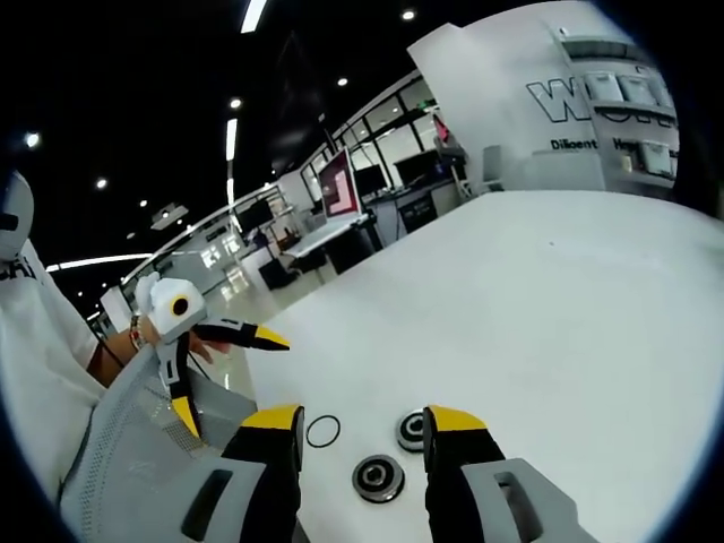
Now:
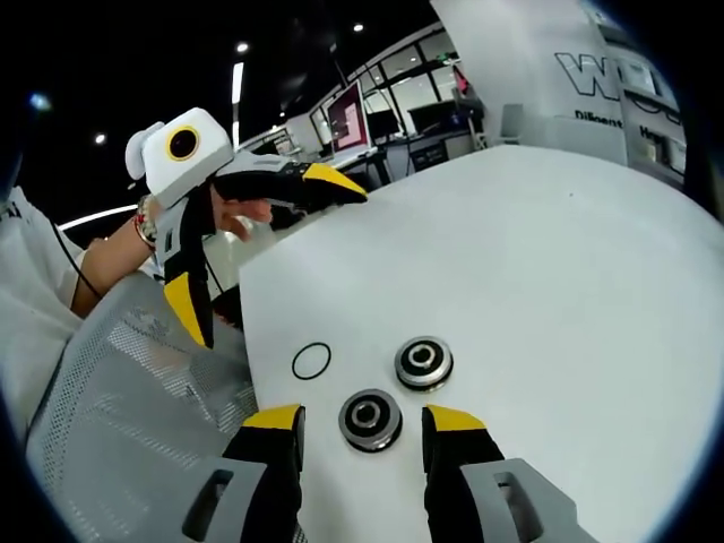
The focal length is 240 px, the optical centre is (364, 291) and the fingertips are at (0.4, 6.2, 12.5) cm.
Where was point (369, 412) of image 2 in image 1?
[377, 473]
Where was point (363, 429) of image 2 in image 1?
[373, 486]
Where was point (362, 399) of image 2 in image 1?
[370, 463]
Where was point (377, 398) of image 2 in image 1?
[382, 462]
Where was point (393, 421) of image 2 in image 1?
[397, 478]
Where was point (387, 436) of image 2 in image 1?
[393, 490]
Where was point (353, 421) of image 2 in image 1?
[364, 480]
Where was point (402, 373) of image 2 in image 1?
[402, 441]
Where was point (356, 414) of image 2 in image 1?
[366, 475]
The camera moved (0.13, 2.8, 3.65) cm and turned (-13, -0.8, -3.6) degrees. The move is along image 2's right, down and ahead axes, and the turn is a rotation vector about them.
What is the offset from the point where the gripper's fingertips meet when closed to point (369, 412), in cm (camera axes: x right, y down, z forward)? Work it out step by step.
Same point in image 1: (377, 473)
Lens distortion: too large to triangulate
Depth by eye ≈ 14.2 cm
Right of the camera ≈ 0.3 cm
Down from the camera ≈ 7.8 cm
Offset = (right, down, depth) - fingertips = (0.3, 7.8, 14.2) - (0.4, 6.2, 12.5) = (-0.1, 1.6, 1.7) cm
Between the fingers? no
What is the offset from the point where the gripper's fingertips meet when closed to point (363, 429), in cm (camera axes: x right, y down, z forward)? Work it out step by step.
Same point in image 1: (373, 486)
Lens distortion: too large to triangulate
Depth by eye ≈ 13.3 cm
Right of the camera ≈ 0.0 cm
Down from the camera ≈ 8.6 cm
Offset = (right, down, depth) - fingertips = (0.0, 8.6, 13.3) - (0.4, 6.2, 12.5) = (-0.4, 2.4, 0.8) cm
Between the fingers? no
